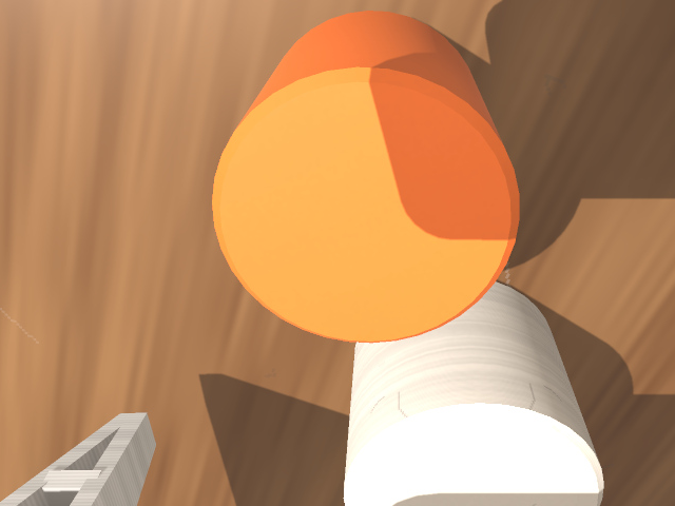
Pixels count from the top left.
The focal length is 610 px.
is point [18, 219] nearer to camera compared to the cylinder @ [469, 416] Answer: no
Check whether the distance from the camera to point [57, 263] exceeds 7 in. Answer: no
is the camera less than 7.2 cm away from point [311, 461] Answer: no
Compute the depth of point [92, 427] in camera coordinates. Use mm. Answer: 138
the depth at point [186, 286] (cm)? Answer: 11.7
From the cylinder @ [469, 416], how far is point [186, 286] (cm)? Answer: 6.0
